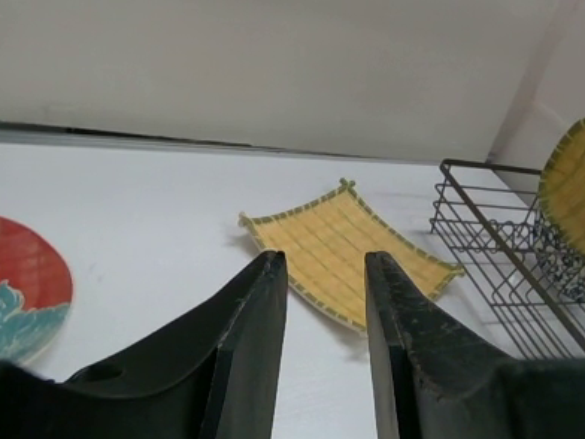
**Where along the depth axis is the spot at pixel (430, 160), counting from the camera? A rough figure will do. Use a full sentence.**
The range from the camera to the spot at pixel (430, 160) is 109 cm.

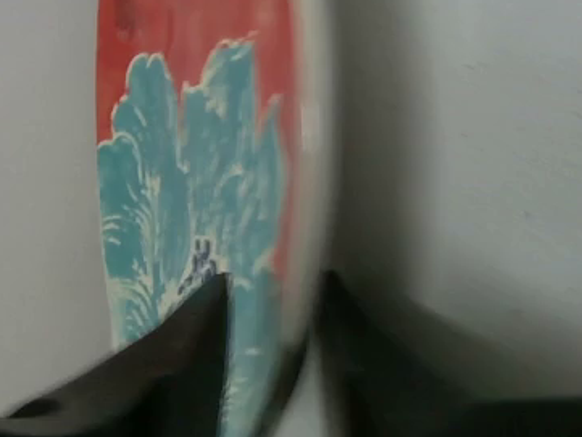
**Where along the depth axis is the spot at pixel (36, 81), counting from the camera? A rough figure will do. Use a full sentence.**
The range from the camera to the spot at pixel (36, 81) is 41 cm.

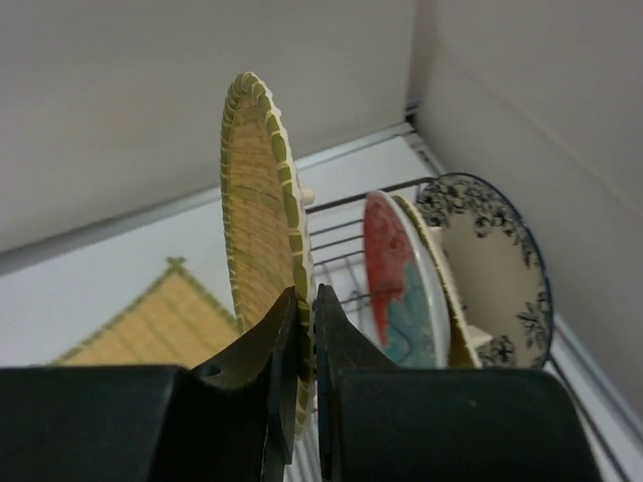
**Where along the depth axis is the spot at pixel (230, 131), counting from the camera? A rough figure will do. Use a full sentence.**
The range from the camera to the spot at pixel (230, 131) is 22 cm.

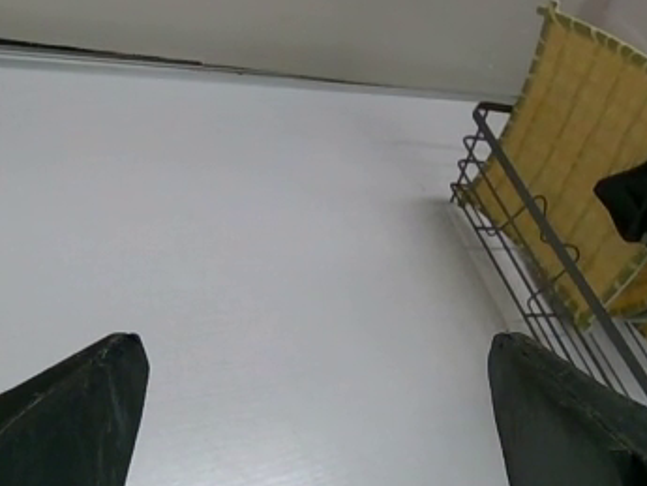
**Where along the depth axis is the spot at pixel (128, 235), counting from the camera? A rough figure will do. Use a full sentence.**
The range from the camera to the spot at pixel (128, 235) is 57 cm.

